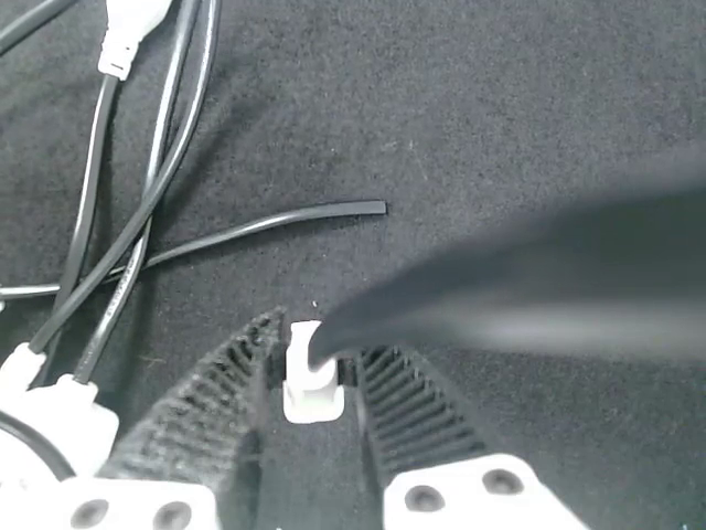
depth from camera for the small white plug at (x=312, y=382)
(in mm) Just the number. 119
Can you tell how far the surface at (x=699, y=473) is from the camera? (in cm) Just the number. 15.4
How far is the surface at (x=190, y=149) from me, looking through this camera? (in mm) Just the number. 173
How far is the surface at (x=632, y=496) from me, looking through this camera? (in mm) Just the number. 154
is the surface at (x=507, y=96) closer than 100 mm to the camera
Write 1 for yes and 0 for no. 0
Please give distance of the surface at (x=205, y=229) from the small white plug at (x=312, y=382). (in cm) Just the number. 7.5
